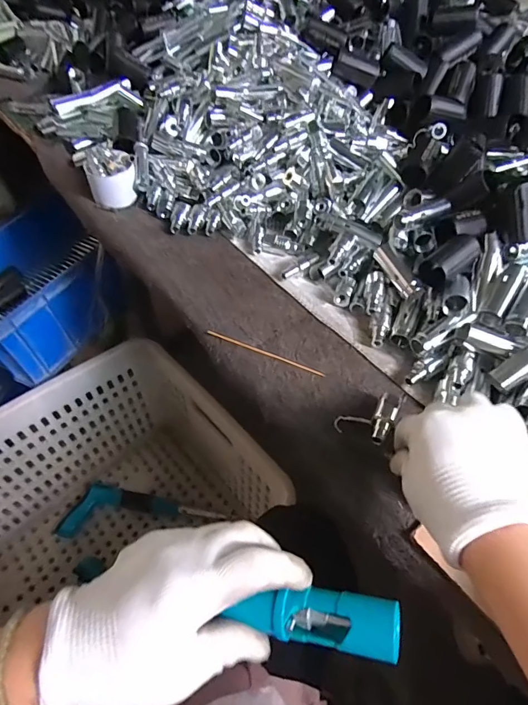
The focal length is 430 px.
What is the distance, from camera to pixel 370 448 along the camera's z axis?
37.1cm

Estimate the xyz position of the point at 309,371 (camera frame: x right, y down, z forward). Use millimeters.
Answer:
(46, 19, 435)

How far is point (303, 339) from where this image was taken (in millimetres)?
461

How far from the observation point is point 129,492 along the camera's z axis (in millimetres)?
928

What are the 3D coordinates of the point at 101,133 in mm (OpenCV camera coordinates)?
(-243, -327, 644)

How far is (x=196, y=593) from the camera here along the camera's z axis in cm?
23.2

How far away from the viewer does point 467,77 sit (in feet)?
1.903

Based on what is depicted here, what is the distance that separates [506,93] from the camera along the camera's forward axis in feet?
1.888

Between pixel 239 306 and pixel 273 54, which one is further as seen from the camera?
pixel 273 54

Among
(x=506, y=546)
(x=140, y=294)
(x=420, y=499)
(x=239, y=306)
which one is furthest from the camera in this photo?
(x=140, y=294)

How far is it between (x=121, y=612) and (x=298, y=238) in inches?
17.30

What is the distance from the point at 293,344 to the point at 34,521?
760 millimetres

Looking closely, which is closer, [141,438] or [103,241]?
[103,241]

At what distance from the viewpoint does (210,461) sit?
3.081 feet

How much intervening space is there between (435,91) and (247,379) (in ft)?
1.616

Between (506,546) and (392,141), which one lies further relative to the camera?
(392,141)

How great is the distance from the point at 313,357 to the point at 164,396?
0.573 meters

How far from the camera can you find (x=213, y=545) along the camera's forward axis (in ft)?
0.830

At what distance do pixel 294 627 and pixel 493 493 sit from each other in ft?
0.463

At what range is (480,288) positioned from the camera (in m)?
0.451

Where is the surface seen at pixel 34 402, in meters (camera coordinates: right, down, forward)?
(-0.382, 0.084, 0.718)

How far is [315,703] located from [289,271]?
1.445 ft

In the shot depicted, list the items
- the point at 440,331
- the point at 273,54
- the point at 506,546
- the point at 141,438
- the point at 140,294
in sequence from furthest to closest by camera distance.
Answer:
1. the point at 141,438
2. the point at 140,294
3. the point at 273,54
4. the point at 440,331
5. the point at 506,546
